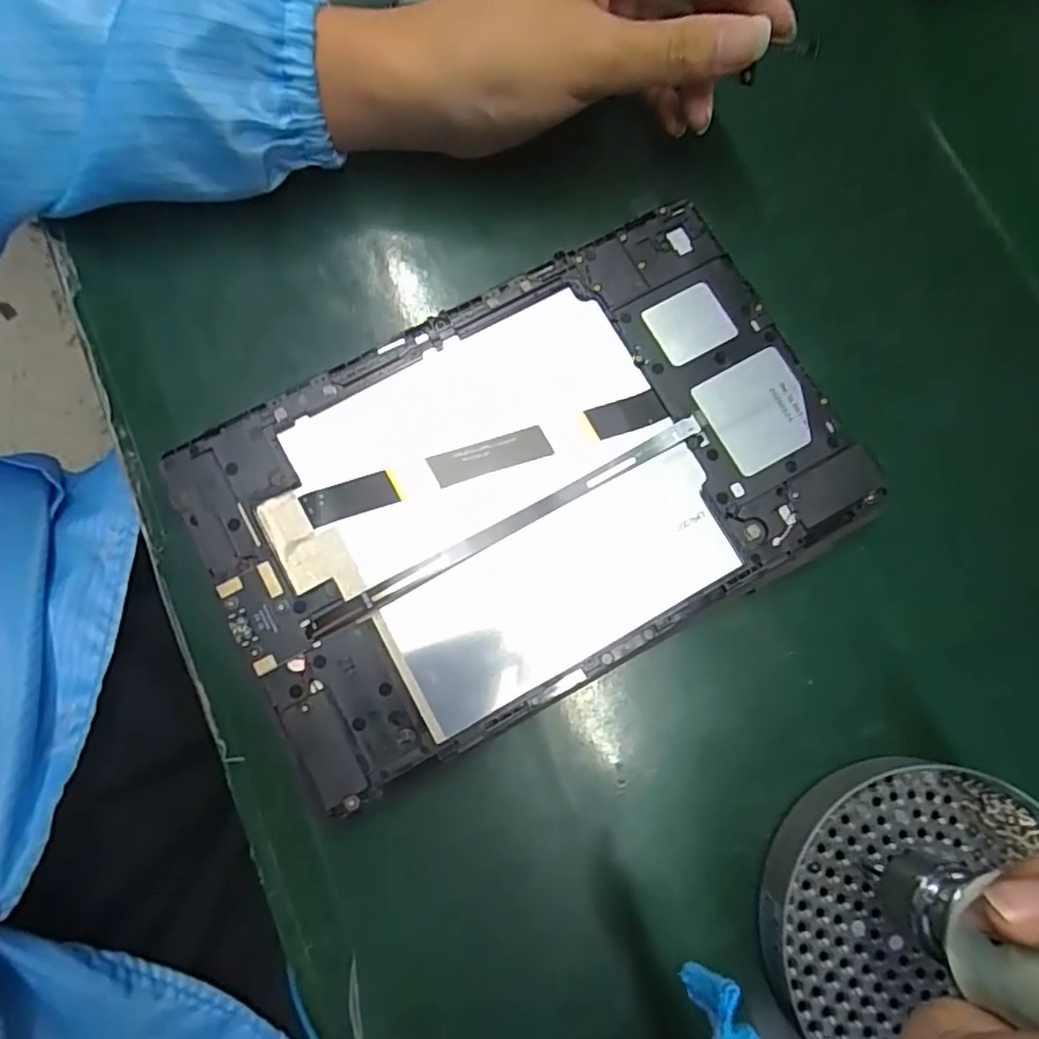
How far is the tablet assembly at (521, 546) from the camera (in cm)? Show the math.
Edges: (234, 642), (790, 346)
Real size: about 24.6 cm
Size in the image = sqrt((790 - 234)^2 + (642 - 346)^2) = 630 px
Focal length: about 630 px
Distance = focal length * real size / size in the image = 630 * 24.6 / 630 = 24.6 cm
